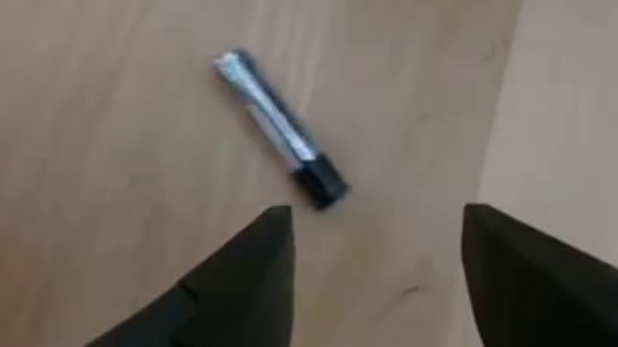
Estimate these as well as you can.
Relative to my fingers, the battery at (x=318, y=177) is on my left.
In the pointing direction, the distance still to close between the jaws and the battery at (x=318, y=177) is 3 cm.
